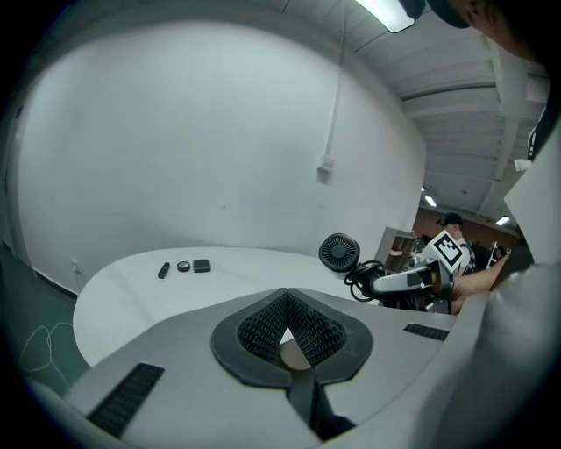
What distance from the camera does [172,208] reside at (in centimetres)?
54.9

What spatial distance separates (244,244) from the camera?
0.73 m

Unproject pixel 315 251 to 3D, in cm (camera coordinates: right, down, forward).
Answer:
(24.0, 19.5, 93.4)

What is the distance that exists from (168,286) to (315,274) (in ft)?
1.99

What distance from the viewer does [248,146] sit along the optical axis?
0.61 metres

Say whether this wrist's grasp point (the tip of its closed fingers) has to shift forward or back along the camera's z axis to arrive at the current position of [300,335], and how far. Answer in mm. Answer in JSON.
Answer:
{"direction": "back", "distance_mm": 27}

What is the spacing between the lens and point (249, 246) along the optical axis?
747mm

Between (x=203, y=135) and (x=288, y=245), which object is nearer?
(x=203, y=135)

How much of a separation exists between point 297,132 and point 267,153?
222mm

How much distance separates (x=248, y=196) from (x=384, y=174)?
1214 mm

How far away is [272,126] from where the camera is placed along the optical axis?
61.3 centimetres

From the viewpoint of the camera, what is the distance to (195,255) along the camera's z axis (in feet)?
1.75

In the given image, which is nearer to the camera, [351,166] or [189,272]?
[189,272]

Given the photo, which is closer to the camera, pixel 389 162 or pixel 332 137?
pixel 332 137

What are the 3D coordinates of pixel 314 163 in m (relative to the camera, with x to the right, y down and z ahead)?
(0.196, -0.373, 0.754)

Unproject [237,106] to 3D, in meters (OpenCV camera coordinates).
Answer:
(-0.226, -0.605, 0.525)

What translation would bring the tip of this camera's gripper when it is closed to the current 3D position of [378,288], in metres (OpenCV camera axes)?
(0.140, 0.045, 0.056)

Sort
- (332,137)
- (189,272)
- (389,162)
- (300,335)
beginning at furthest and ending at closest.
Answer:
(389,162)
(332,137)
(189,272)
(300,335)

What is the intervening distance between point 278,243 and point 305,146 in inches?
23.79

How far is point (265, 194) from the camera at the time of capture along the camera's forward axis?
70.5cm

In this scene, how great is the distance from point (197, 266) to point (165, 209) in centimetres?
36.5

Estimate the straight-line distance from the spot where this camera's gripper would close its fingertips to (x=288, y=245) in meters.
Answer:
0.74

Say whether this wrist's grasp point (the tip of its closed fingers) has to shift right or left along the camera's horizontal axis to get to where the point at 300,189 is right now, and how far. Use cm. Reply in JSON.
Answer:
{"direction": "right", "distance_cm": 10.0}

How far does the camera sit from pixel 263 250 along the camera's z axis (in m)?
0.76

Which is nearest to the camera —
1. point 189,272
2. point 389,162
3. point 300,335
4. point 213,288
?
point 300,335

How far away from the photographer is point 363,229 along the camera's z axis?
1.08 meters

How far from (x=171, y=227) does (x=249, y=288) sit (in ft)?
1.71
